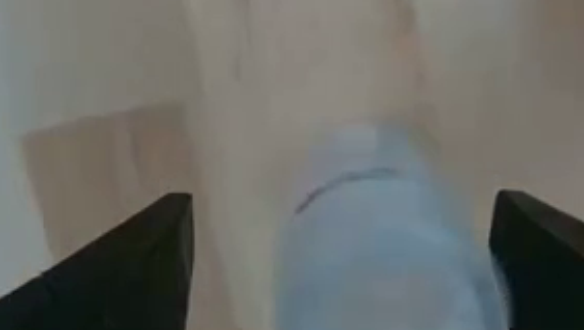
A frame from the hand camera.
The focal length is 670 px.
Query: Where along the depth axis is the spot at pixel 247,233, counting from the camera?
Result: 15.5 cm
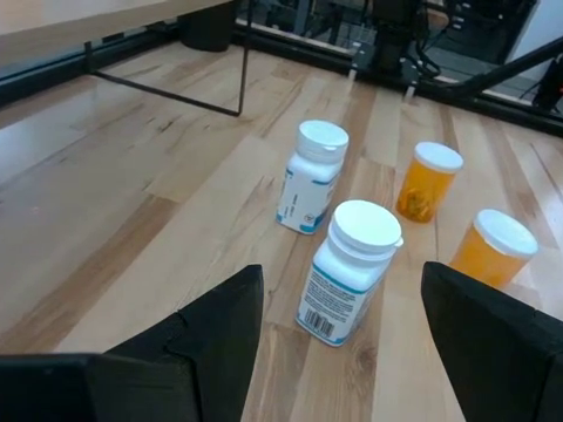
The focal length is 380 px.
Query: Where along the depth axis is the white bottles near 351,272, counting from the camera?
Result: 20.6 cm
